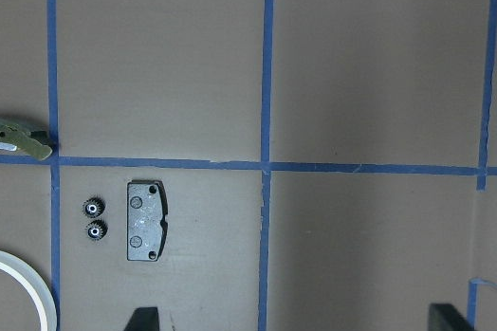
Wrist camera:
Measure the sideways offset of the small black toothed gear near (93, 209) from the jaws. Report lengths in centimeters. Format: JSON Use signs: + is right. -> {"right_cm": -19.7}
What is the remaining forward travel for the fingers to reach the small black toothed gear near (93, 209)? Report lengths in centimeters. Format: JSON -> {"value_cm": 33.3}
